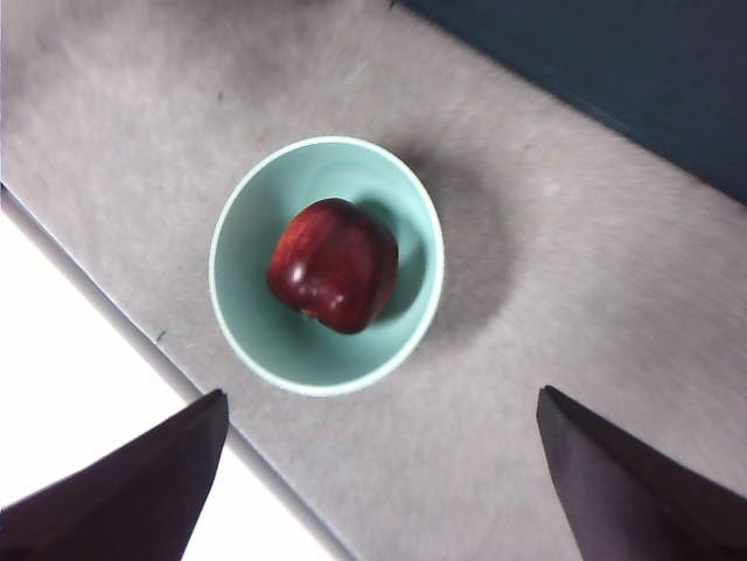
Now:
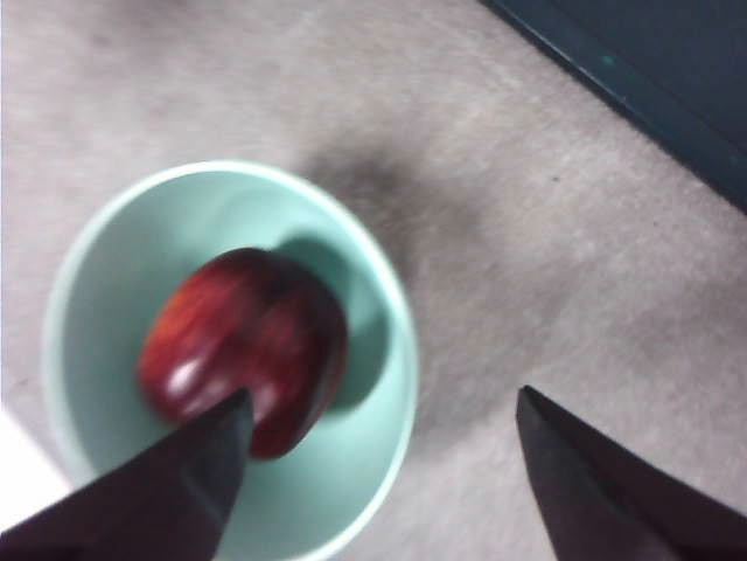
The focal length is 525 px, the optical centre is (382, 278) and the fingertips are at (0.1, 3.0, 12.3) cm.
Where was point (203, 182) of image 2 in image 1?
[302, 161]
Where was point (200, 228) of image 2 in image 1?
[300, 198]
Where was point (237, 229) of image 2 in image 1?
[324, 193]
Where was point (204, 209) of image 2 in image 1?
[303, 182]
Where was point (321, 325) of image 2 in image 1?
[380, 240]
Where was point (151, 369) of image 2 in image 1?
[275, 267]
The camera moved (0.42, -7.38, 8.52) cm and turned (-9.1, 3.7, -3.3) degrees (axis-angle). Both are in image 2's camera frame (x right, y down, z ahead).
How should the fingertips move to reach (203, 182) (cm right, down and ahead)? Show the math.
Match in image 1: (302, 161)
Lens distortion: small
Corrected for the turn = (302, 161) rotated by (9.1, -3.7, 3.3) degrees = (272, 62)
Shift in y = 62 - 182 = -120 px
Pixels from centre = 62 - 278 = -216 px
Depth = (focal length × move down - pixels from centre × move ahead) / shift = (525 × (-7.38) - (-216) × 8.52) / (-120) = (-3874.5 - (-1840.32)) / (-120) = -2034.18 / (-120) = 17.0 cm
Right of the camera = (x - centre x) × depth / focal length = (203 - 382) × 17.0 / 525 = -5.8 cm
Down from the camera = (y - centre y) × depth / focal length = (182 - 278) × 17.0 / 525 = -3.1 cm
From the fingertips = (right, down, depth) - fingertips = (-5.8, -3.1, 17.0) - (0.1, 3.0, 12.3) = (-5.9, -6.1, 4.7) cm
Would the fingertips close on that exact spot? no
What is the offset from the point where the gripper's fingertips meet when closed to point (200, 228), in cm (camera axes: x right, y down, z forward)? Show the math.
Match in image 1: (300, 198)
Lens distortion: small
Corrected for the turn = (300, 198) rotated by (9.1, -3.7, 3.3) degrees = (268, 102)
Shift in y = 102 - 228 = -126 px
Pixels from centre = 102 - 278 = -176 px
Depth = (focal length × move down - pixels from centre × move ahead) / shift = (525 × (-7.38) - (-176) × 8.52) / (-126) = (-3874.5 - (-1499.52)) / (-126) = -2374.98 / (-126) = 18.8 cm
Right of the camera = (x - centre x) × depth / focal length = (200 - 382) × 18.8 / 525 = -6.5 cm
Down from the camera = (y - centre y) × depth / focal length = (228 - 278) × 18.8 / 525 = -1.8 cm
From the fingertips = (right, down, depth) - fingertips = (-6.5, -1.8, 18.8) - (0.1, 3.0, 12.3) = (-6.6, -4.8, 6.5) cm
Would the fingertips close on that exact spot? no
